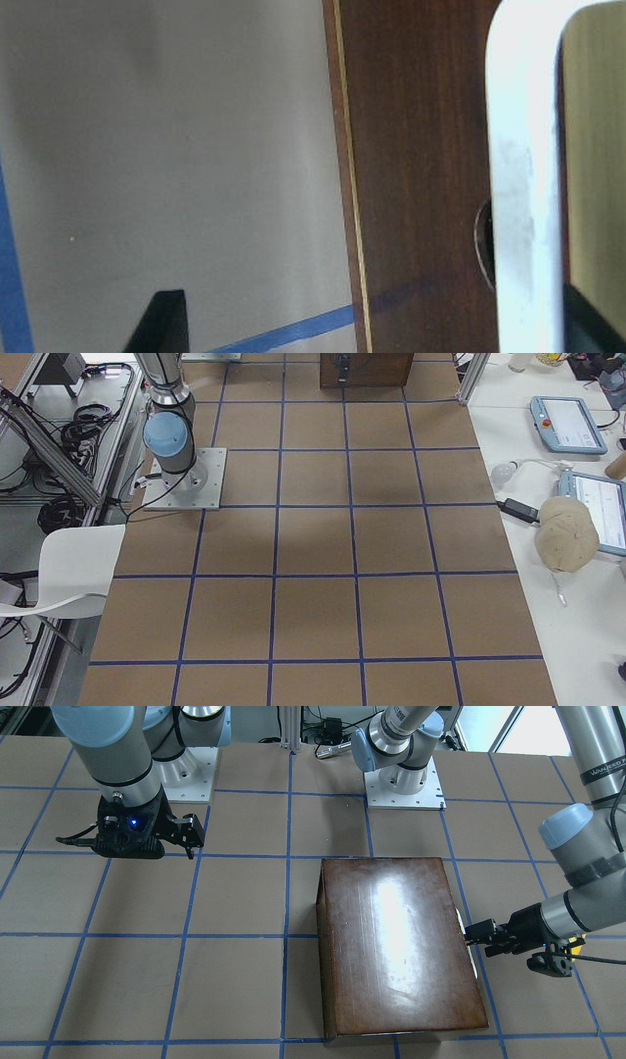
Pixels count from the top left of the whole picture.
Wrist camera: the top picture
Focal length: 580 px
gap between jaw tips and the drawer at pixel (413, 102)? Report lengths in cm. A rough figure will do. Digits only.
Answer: 8
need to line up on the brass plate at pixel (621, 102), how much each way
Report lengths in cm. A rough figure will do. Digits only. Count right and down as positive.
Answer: +6, -6
